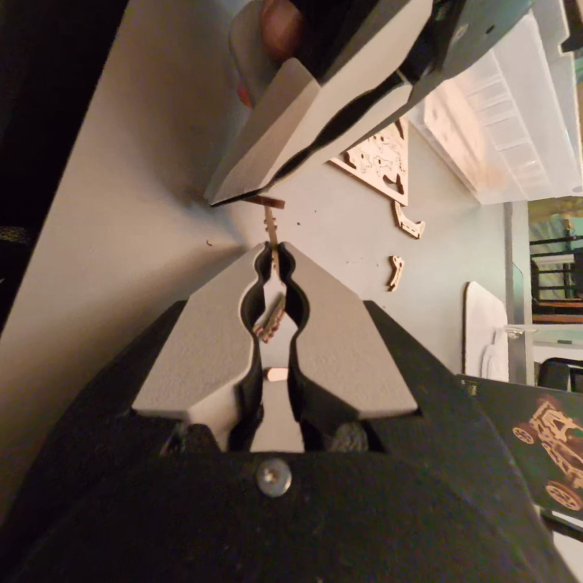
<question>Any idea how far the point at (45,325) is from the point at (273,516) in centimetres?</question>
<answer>9.8 cm</answer>
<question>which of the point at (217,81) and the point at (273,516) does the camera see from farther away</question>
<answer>The point at (217,81)</answer>
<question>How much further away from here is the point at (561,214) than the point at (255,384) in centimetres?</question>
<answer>334.1 cm</answer>
